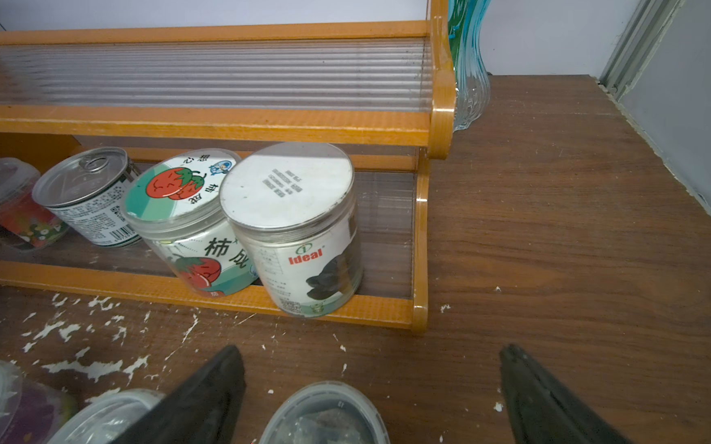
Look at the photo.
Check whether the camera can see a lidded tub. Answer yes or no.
Yes.

